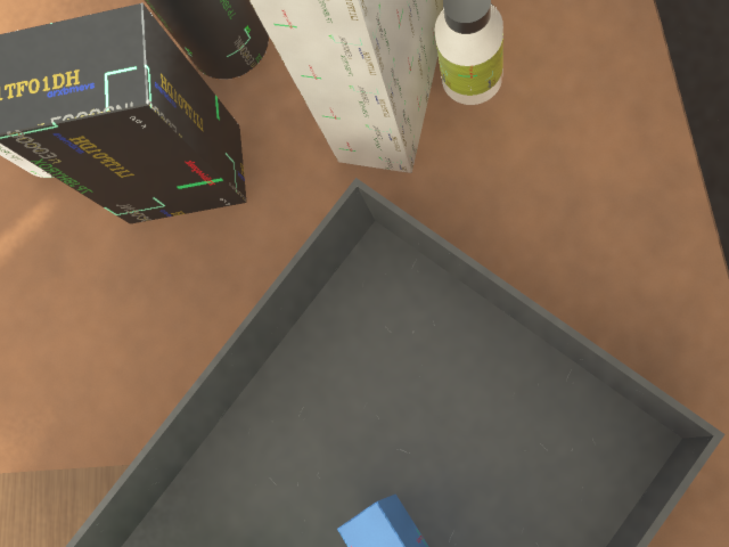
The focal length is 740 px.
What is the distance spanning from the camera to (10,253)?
58.7 cm

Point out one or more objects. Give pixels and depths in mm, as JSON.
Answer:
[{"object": "bottle", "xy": [469, 49], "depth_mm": 479}, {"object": "box", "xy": [116, 115], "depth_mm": 412}]

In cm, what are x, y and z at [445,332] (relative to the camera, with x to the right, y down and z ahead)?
(5.6, 4.0, 51.0)

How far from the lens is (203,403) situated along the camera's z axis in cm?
47.8

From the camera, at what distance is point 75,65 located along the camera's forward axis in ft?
1.37

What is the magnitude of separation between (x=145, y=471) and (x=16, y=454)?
14.2 cm

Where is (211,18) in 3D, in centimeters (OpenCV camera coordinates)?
(-10.5, -17.5, 51.1)

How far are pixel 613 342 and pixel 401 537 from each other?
19.4 cm

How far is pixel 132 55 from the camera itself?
41.4 centimetres

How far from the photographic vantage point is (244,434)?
0.52m

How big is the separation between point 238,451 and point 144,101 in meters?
0.24

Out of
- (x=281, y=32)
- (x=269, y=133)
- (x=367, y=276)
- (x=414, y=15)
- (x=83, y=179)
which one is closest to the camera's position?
(x=281, y=32)

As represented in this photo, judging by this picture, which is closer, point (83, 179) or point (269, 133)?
point (83, 179)

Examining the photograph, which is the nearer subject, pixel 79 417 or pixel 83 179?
pixel 83 179

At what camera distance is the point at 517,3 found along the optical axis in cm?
56.2

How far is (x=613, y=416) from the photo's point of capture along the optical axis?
0.48 metres

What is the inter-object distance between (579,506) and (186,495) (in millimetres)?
264

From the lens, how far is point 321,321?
1.728 feet
